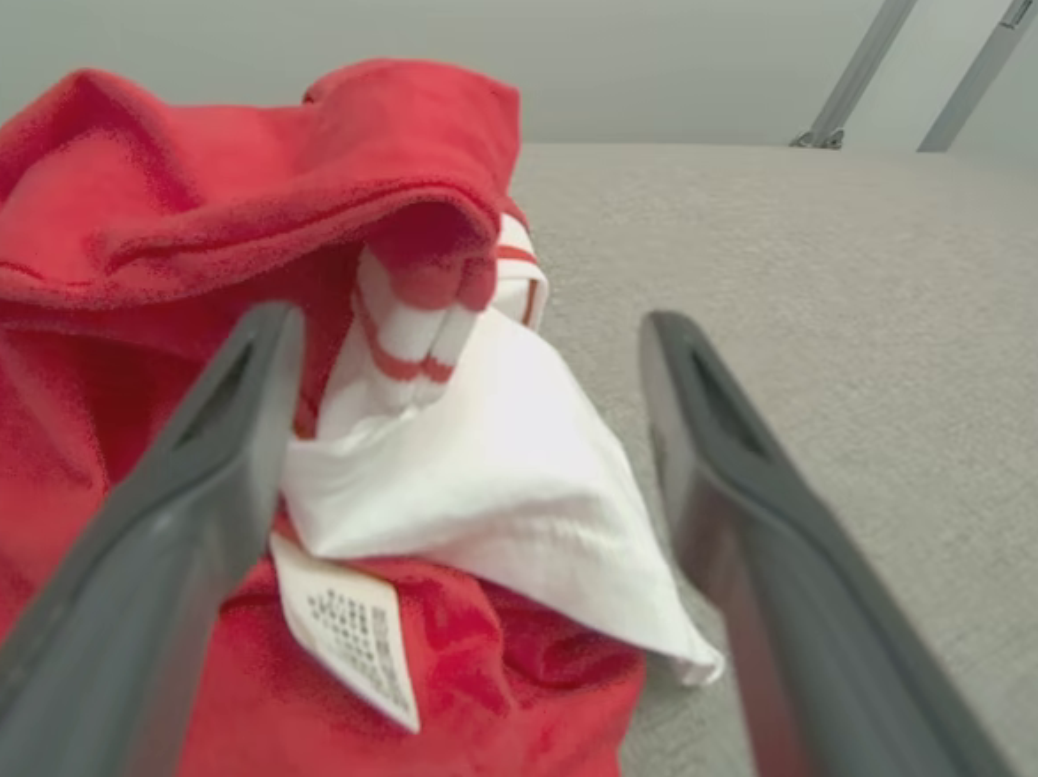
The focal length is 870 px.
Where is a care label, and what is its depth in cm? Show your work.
Location: (351, 630)
Endpoints: (321, 660), (388, 584)
Apparent size = √((388 - 321)² + (660 - 584)²) = 101 px
True size ≈ 1.7 cm
Depth = focal length × true size / apparent size = 870 × 1.7 / 101 = 14.6 cm
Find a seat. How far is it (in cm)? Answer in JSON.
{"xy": [1035, 400], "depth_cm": 34.8}
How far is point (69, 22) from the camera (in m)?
0.562
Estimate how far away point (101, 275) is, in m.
0.134
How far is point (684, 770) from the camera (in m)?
0.174
